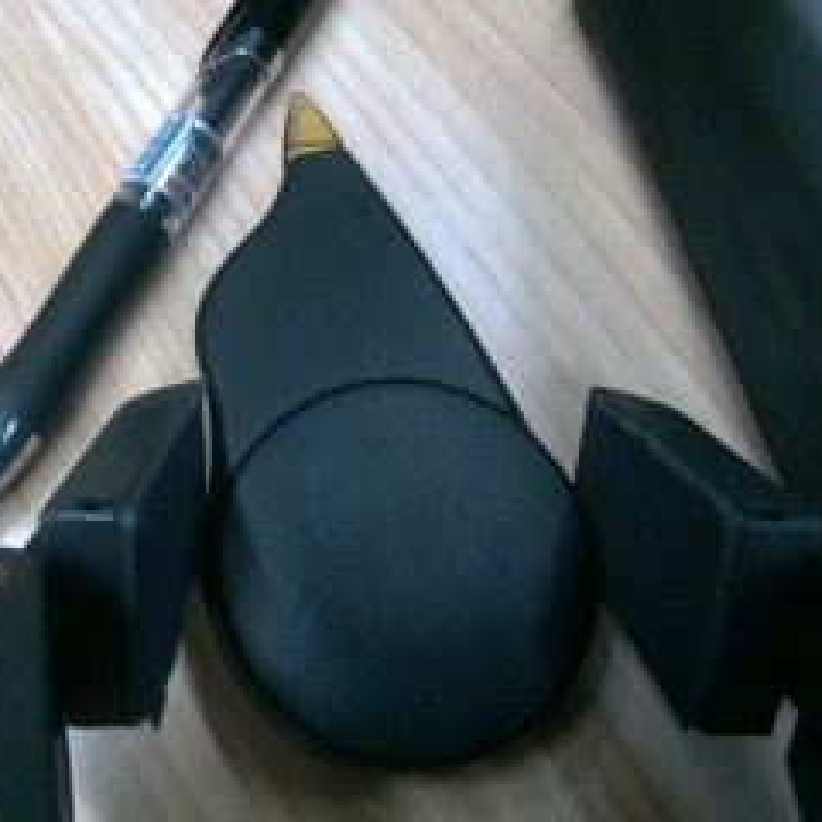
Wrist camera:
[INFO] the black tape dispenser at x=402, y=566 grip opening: 4.1 centimeters
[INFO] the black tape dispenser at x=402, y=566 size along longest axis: 6.8 centimeters
